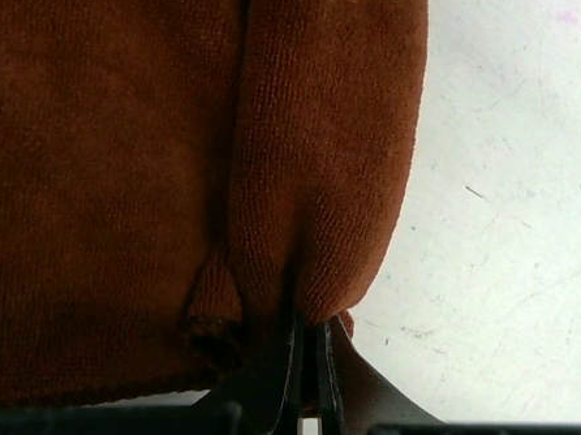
[request] How much further away from here is the spot at (x=507, y=31) than the spot at (x=166, y=91)? Tell me briefly.
[reply] The gap is 0.066 meters.
[request] Which lies at the greater depth: the spot at (x=551, y=216) or the spot at (x=120, y=337)? Tell me briefly.
[reply] The spot at (x=551, y=216), by depth.
[request] Work out whether the spot at (x=175, y=0) or the spot at (x=568, y=121) is the more distant one. Tell me briefly.
[reply] The spot at (x=568, y=121), it's more distant.
[request] How far are the spot at (x=120, y=337) and the spot at (x=507, y=31) from each other? Tell me briefly.
[reply] It comes to 0.173 meters.
